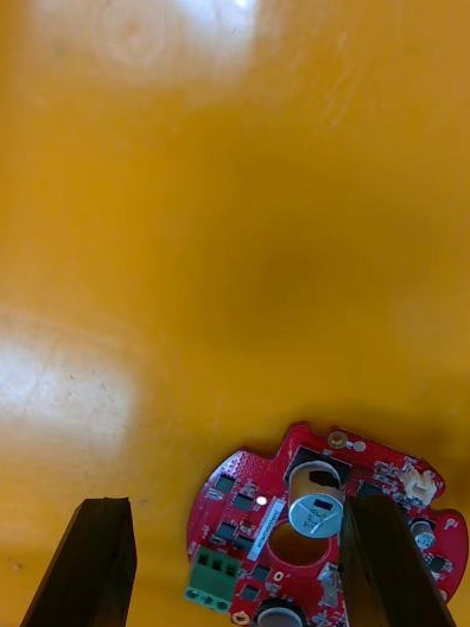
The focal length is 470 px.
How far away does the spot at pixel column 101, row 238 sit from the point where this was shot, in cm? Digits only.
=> 12.2
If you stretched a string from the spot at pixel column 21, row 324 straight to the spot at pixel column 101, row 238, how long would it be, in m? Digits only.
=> 0.035
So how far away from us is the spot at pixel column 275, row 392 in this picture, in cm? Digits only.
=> 14.2
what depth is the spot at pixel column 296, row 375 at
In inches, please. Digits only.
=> 5.5
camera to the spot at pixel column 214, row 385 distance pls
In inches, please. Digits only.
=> 5.5
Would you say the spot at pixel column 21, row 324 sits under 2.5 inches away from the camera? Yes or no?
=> no
